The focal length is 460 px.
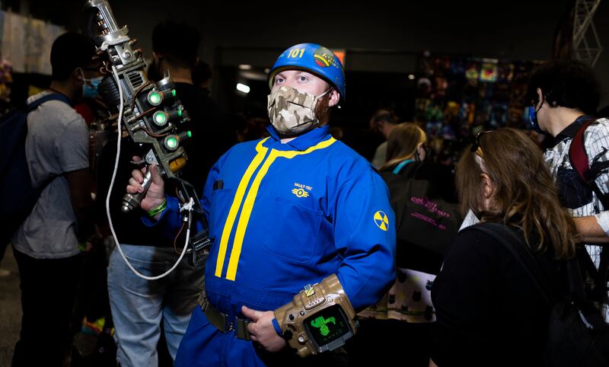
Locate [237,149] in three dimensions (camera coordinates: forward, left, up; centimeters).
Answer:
(174, 25, 13)

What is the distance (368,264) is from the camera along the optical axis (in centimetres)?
130

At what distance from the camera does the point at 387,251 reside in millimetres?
1322

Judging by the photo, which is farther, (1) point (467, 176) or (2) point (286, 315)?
(1) point (467, 176)

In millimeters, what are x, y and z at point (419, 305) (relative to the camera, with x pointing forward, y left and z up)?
(2639, -655, -698)

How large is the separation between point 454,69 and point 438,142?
1.15m

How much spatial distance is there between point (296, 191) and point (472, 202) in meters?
0.59

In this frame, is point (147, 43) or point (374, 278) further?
point (147, 43)

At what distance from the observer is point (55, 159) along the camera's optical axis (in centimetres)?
224

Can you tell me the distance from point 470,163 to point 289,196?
64 centimetres

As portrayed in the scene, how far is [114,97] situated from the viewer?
1495 mm

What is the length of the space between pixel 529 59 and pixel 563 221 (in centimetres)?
728

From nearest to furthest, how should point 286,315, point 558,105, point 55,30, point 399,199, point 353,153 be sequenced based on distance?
point 286,315 → point 353,153 → point 558,105 → point 399,199 → point 55,30

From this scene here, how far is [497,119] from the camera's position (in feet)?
22.0

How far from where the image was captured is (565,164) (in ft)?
6.51

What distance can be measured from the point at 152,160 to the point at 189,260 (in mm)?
369

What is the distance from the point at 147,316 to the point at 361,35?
7.32 metres

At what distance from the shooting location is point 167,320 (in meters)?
2.31

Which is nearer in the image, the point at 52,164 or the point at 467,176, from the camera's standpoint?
the point at 467,176

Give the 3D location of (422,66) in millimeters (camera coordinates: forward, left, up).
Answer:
(6824, -1749, 1727)

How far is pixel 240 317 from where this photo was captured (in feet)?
4.77

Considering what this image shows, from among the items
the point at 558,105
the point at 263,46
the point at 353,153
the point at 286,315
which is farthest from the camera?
the point at 263,46

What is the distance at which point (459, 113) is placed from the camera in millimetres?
6656
